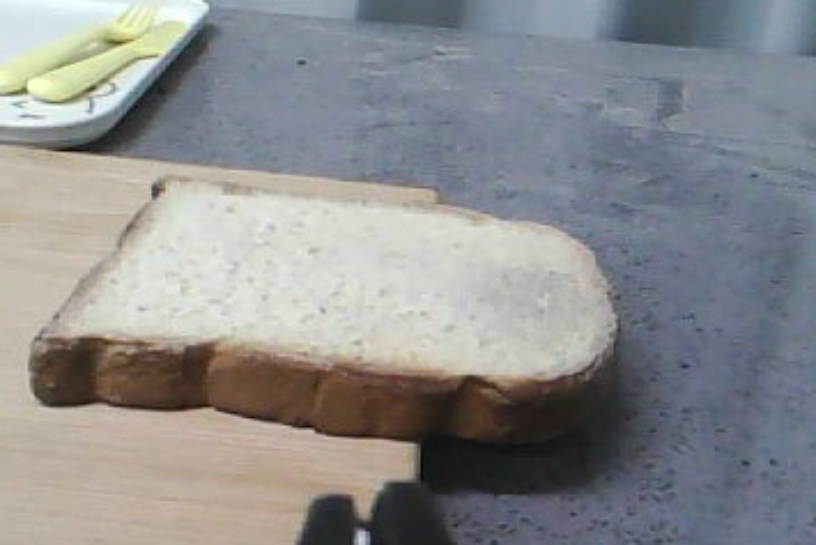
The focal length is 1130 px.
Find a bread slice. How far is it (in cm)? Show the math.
Pixel: (336, 316)
Opposite edges: (76, 288), (611, 341)
Size in the image = √((611 − 76)² + (341 − 288)²) = 538 px
Real size ≈ 13.4 cm
Depth = focal length × real size ÷ size in the image = 1130 × 13.4 ÷ 538 = 28.1 cm
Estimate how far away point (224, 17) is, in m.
0.710
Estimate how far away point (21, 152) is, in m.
0.415
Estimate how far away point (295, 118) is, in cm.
53.6
